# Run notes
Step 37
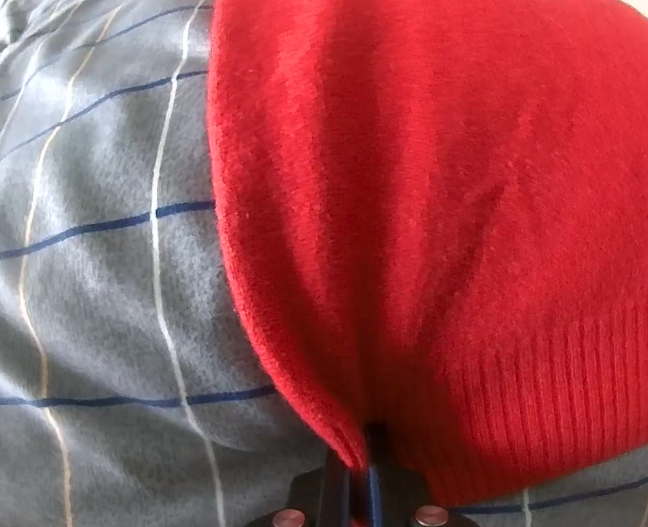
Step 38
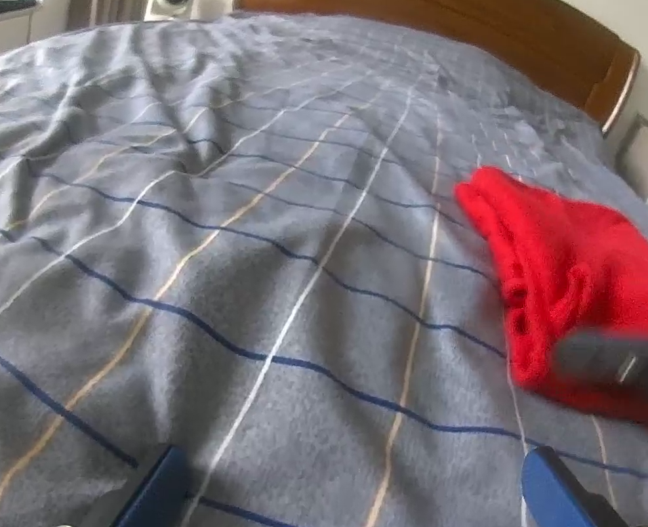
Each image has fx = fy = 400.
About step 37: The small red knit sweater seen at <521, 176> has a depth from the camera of 10.1 cm.
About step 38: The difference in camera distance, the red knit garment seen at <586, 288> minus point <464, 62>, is -102.3 cm.
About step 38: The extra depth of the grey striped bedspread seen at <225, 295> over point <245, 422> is 3.7 cm.
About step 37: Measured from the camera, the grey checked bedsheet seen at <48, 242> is 10.1 cm away.
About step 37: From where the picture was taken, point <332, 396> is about 9.2 cm away.
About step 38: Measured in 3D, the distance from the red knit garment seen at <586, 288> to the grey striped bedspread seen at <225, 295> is 15.9 cm.
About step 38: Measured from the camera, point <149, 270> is 14.4 cm away.
